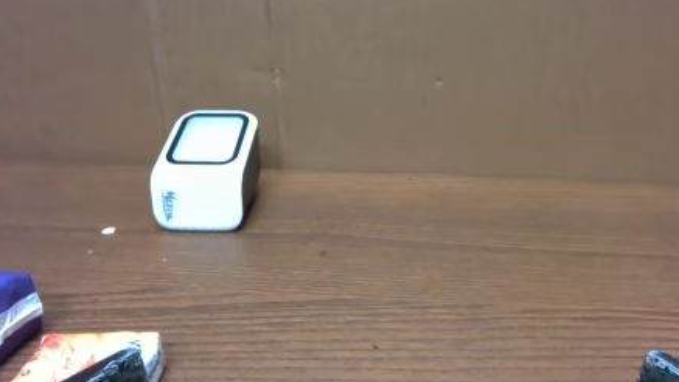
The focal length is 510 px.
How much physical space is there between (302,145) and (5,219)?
0.326m

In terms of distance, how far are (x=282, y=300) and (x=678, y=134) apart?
0.501m

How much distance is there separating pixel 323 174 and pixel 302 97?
9.9 cm

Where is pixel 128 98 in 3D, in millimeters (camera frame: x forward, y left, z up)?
(658, 262, 116)

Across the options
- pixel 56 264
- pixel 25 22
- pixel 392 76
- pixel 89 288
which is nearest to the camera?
pixel 89 288

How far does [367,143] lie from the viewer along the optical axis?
0.633 meters

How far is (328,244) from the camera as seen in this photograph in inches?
19.17

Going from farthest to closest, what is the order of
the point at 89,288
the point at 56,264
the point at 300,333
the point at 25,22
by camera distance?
the point at 25,22 > the point at 56,264 > the point at 89,288 > the point at 300,333

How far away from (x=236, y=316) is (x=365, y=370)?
11.5cm

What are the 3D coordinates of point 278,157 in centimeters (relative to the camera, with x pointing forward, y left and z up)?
(66.1, 7.6, 4.3)

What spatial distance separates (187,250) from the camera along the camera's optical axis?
488mm

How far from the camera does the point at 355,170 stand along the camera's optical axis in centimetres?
65.0

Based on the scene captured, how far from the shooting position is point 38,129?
2.293 feet

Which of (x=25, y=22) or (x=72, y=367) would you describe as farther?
(x=25, y=22)

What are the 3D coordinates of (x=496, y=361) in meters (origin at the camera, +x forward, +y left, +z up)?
(0.338, -0.108, -0.117)

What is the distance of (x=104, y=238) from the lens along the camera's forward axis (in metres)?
0.515

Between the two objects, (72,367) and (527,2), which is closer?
(72,367)

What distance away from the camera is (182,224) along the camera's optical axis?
51.6cm

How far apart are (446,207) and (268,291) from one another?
22.7cm

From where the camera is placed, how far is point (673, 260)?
437 millimetres

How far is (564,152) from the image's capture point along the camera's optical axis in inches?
23.49

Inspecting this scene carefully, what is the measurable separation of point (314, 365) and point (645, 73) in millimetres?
487

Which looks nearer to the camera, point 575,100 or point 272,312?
point 272,312
